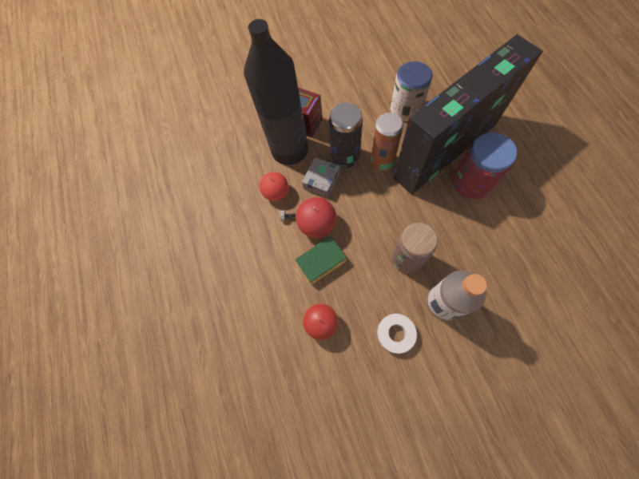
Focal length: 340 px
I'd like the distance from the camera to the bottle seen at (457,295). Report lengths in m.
0.524
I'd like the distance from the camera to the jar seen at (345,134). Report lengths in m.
0.652
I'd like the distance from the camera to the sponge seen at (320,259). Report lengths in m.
0.673
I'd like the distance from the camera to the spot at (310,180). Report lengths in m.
0.728
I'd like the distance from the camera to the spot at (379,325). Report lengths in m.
0.630
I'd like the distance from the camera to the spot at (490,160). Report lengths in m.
0.615
